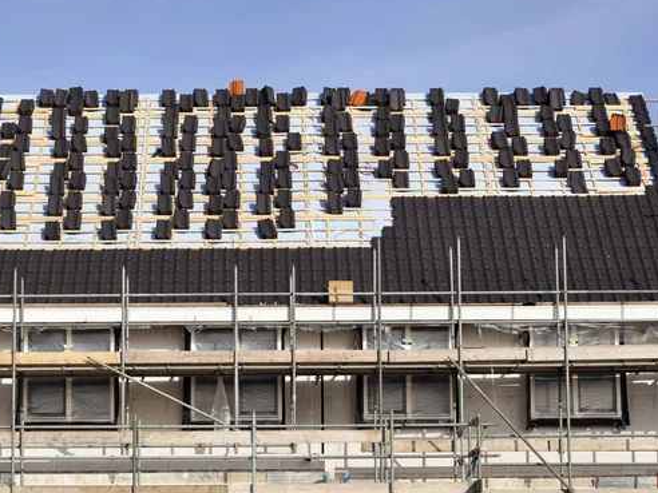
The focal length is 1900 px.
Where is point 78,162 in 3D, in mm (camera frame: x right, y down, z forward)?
(-6231, -2094, 47241)

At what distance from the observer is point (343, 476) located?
4006cm

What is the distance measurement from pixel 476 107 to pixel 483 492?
14.1m

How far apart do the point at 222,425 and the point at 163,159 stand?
35.1 feet

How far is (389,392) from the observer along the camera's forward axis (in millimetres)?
43195

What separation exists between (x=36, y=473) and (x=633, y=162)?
17.1 m

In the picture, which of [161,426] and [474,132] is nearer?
[161,426]

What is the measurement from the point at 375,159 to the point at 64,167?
25.4ft

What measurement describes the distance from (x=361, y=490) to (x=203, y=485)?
3.24m

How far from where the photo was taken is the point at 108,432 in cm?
4028

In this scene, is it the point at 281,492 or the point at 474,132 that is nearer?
the point at 281,492

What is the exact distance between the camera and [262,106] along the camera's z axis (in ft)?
162

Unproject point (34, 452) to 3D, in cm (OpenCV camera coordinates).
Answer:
(-655, 458, 4223)

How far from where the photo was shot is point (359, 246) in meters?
45.2

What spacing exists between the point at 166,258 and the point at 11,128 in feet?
20.8

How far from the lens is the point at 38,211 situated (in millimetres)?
46046

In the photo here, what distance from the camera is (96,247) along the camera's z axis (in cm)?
4509

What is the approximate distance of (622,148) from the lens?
48.0 metres

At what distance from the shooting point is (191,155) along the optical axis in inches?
1878

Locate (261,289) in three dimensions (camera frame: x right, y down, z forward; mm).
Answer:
(-1556, 986, 43833)
